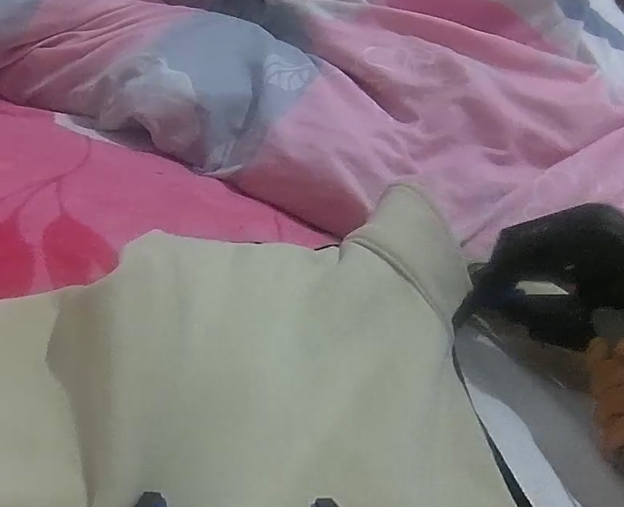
The camera is separated from the spot at pixel <16, 408> by 14.9 cm.
In the real scene, the spot at pixel <16, 408> and the spot at pixel <398, 22> are separated by 50.9 cm, point to point.
Seen from the camera, the spot at pixel <0, 183> lies at a depth of 29.0 cm.
The estimated depth of the spot at pixel <398, 22> from the camera is 54.8 cm.
The distance from the camera to the spot at pixel <591, 170> is 47.8 cm.
Between the spot at pixel <256, 464> and the spot at pixel <240, 154>, the greater distance from the camera belongs to the spot at pixel <240, 154>.
The spot at pixel <420, 492> sits 19.4 cm from the camera.
